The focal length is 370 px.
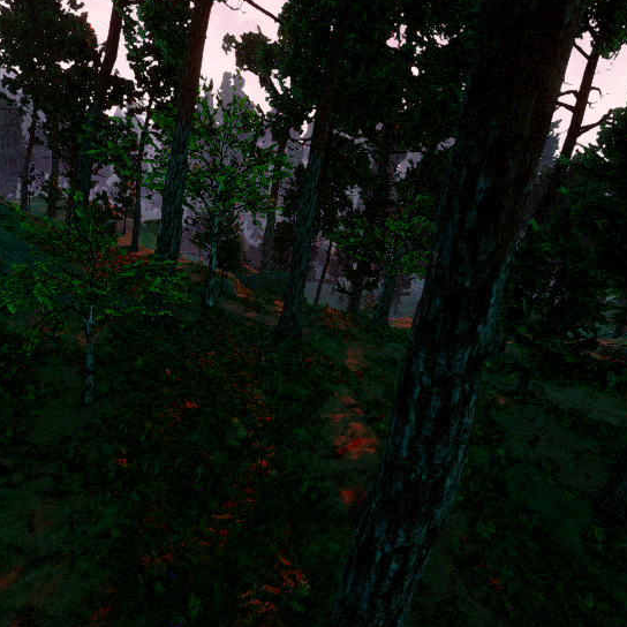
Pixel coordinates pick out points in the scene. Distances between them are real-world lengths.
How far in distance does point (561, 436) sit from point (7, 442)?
15475 millimetres

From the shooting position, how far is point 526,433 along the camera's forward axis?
487 inches

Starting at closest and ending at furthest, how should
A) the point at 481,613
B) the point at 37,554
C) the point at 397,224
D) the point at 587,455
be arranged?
the point at 37,554 → the point at 481,613 → the point at 587,455 → the point at 397,224

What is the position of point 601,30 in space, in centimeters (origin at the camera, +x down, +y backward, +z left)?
(-1172, -1546, -1182)

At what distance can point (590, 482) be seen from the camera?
1005cm

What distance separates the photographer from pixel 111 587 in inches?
219

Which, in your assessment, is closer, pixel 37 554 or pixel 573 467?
pixel 37 554

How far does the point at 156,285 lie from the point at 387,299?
102 feet

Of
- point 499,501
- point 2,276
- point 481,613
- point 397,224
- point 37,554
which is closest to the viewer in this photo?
point 37,554

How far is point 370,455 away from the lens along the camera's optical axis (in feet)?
33.3

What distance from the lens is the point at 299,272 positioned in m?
18.3

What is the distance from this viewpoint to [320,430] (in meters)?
11.1

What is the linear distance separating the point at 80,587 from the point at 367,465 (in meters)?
6.44

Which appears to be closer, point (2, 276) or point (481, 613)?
point (481, 613)

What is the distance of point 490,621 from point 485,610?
19cm

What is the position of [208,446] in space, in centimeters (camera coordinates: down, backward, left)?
(334, -932, 269)

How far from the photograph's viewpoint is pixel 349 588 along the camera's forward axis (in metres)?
3.19

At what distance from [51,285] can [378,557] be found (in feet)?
32.6

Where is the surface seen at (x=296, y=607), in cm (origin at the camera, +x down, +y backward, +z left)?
(441, -574, 28)

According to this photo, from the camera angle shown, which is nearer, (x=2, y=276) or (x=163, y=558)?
(x=163, y=558)

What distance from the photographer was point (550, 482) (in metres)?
9.31

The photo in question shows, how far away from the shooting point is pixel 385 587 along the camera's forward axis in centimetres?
302

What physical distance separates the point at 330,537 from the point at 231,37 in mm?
61660
